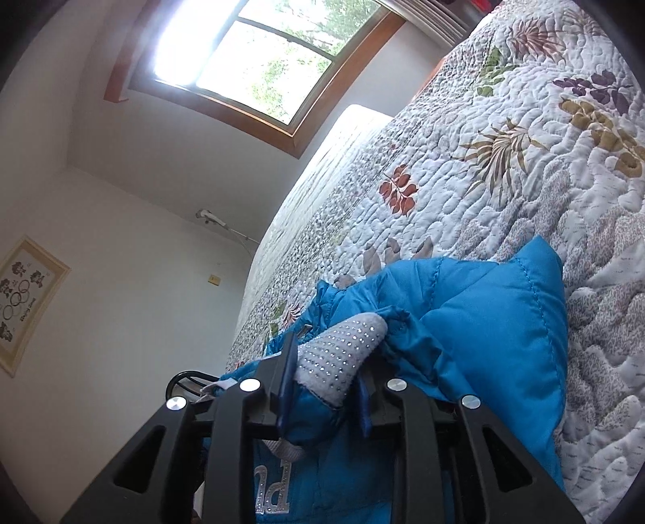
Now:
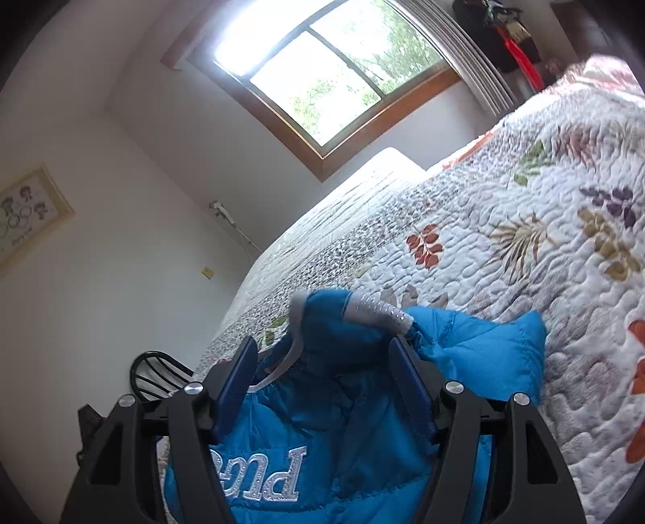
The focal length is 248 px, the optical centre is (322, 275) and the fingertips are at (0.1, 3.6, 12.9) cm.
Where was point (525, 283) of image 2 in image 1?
[519, 202]
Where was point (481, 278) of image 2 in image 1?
[466, 210]
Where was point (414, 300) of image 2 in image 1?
[397, 254]
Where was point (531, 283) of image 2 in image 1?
[526, 201]
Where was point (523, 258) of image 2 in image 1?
[508, 172]
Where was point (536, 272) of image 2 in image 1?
[529, 185]
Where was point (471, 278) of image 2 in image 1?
[454, 212]
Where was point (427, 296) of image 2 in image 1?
[410, 247]
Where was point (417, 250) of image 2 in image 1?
[391, 197]
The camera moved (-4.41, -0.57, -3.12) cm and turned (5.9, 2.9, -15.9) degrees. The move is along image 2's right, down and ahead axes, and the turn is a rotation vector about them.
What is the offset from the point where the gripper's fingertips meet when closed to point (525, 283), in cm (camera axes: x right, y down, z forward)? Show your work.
Match in image 1: (519, 202)
Lens distortion: too large to triangulate
Estimated depth ~ 15.5 cm
Right of the camera ~ 16.8 cm
Down from the camera ~ 0.7 cm
From the fingertips = (right, down, depth) - fingertips = (16.8, 0.7, 15.5) - (0.1, 3.6, 12.9) = (16.7, -2.9, 2.6) cm
If I closed now, would that point be between the fingertips? no
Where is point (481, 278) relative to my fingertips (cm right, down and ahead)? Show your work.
Match in image 1: (466, 210)
Lens distortion: too large to triangulate
Estimated depth ~ 20.7 cm
Right of the camera ~ 15.6 cm
Down from the camera ~ 0.4 cm
From the fingertips = (right, down, depth) - fingertips = (15.6, 0.4, 20.7) - (0.1, 3.6, 12.9) = (15.5, -3.2, 7.8) cm
If I closed now, would that point be between the fingertips? no
